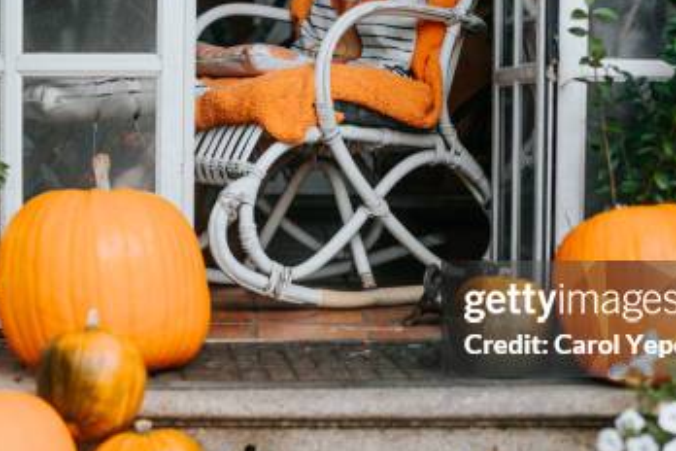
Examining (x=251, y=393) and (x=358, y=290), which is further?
(x=358, y=290)

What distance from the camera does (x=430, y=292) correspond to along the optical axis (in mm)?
3477

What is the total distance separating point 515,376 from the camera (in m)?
2.83

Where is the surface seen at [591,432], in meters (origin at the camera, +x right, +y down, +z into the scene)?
(0.48, 0.39, 2.72)

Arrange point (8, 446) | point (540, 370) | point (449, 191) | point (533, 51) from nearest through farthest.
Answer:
1. point (8, 446)
2. point (540, 370)
3. point (533, 51)
4. point (449, 191)

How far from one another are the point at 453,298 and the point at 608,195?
1.66 ft

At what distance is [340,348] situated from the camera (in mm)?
3196

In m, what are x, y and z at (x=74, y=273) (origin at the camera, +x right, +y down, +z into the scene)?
(-0.50, 0.09, 2.75)

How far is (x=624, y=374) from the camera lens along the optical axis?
2.68m

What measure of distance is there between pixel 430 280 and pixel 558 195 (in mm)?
414

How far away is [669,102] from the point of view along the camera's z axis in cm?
304

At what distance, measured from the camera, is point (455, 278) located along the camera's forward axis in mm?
2887

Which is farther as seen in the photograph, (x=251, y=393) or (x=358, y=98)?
(x=358, y=98)

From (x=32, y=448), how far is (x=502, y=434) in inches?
34.2

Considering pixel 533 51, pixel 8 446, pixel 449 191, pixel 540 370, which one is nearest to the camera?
pixel 8 446

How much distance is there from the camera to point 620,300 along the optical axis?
2.79m

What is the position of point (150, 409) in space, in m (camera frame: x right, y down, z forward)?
(-0.35, 0.34, 2.68)

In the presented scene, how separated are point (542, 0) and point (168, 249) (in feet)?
3.48

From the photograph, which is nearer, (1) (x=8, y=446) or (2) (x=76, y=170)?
(1) (x=8, y=446)

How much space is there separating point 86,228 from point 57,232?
0.06 meters

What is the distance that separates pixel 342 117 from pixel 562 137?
72 centimetres

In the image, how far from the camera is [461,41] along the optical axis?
401 cm

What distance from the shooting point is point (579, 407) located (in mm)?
2687
